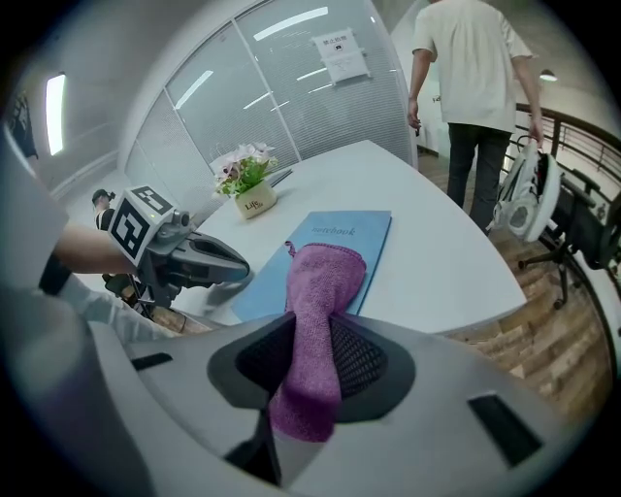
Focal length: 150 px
What's the depth to pixel (221, 270)? [centimetres] Roughly is fine.
18
For this image, determine the depth of pixel (303, 143). [centimetres] Roughly is fine.
129
What is the distance between the camera and pixel (324, 107)? [centimetres] Roughly is fine.
104
Pixel (262, 243) — depth? [centimetres] Roughly is fine.
28
Which is more close to camera, pixel (186, 155) or pixel (404, 208)?
pixel (404, 208)
Where along the depth axis is pixel (281, 136), counting from the camera? [centimetres] Roughly is fine.
126
For the log: distance between pixel (404, 208) and pixel (281, 136)? [centimetres] Roughly is fine.
154
